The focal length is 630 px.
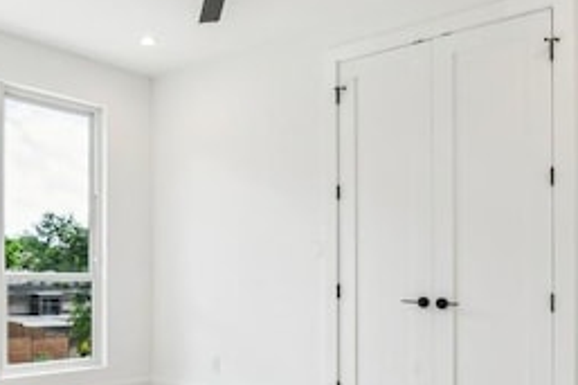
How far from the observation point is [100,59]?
506 cm

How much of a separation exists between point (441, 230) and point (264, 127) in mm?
1582

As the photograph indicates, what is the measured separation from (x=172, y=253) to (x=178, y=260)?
98mm

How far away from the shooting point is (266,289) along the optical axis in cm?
467

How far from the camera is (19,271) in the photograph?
4409 mm

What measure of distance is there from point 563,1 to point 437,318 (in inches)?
71.1

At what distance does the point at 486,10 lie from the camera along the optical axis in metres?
3.89

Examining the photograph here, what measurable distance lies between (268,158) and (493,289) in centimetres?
184

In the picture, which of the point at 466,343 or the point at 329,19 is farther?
the point at 329,19

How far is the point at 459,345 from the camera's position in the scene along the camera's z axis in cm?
378

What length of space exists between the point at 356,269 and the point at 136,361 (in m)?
2.16

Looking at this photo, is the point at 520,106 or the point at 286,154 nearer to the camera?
the point at 520,106

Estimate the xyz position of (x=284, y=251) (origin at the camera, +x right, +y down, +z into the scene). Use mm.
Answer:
(-60, 438, 4610)

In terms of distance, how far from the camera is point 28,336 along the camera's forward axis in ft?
14.5

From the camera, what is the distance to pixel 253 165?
4.85 metres

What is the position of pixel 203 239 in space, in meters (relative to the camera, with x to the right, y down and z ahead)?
(-0.72, 0.39, 5.07)

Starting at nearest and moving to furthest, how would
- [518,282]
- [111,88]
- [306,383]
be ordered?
[518,282] < [306,383] < [111,88]

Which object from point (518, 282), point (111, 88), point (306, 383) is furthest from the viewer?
point (111, 88)

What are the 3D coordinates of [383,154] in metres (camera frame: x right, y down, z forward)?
(0.56, -0.22, 4.20)

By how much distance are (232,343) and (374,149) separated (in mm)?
1809

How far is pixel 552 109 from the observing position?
3.63 m

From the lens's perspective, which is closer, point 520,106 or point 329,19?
point 520,106

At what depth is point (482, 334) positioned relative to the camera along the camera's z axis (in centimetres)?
371
